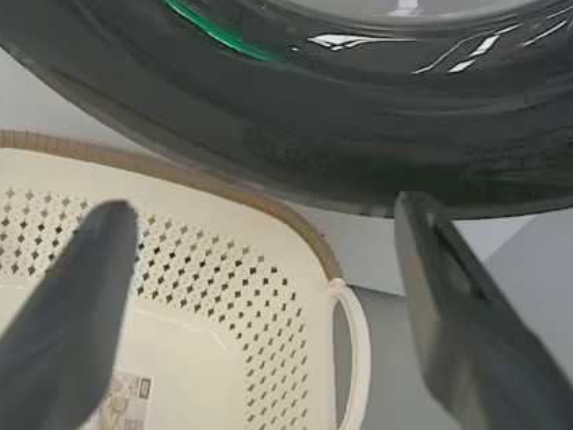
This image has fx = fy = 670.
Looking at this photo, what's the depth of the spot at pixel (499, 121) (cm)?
31.1cm
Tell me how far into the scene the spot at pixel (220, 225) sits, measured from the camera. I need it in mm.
489mm
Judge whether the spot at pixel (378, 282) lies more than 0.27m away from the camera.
yes
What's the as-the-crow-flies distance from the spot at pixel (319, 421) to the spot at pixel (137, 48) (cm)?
25.1cm
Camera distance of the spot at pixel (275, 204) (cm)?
47.1cm
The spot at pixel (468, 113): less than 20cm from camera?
no
